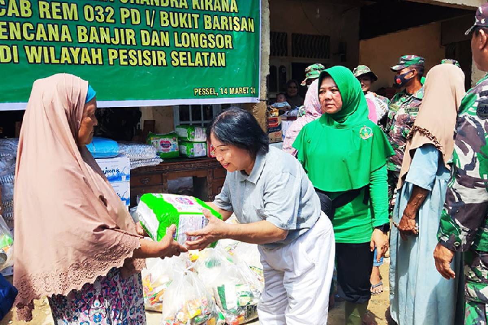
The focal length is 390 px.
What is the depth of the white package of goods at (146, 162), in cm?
455.9
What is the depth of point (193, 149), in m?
5.023
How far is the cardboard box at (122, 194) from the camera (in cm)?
425.0
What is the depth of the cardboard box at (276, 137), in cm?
567.6
